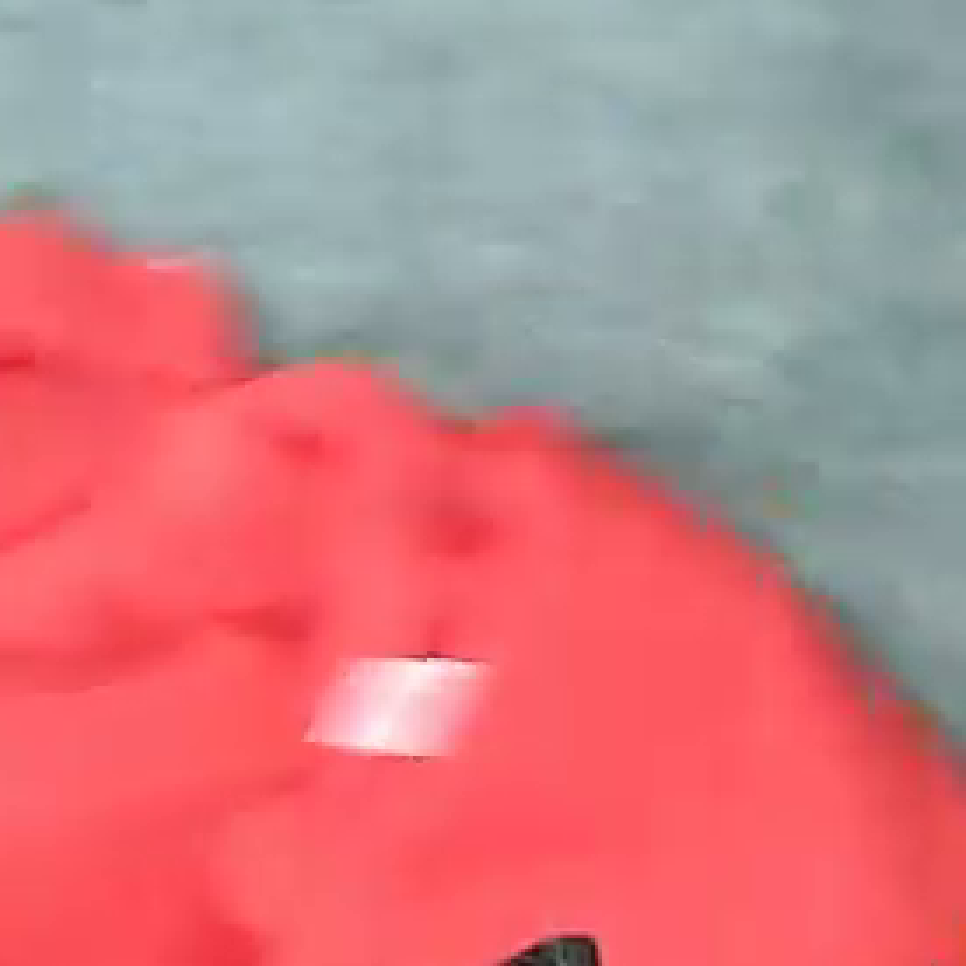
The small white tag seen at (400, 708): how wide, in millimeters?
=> About 16 mm
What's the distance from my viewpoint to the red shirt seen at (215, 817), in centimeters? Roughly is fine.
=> About 26 cm
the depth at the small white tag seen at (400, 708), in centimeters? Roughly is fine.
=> About 26 cm
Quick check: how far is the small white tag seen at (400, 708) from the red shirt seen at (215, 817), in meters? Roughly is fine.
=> About 0.04 m
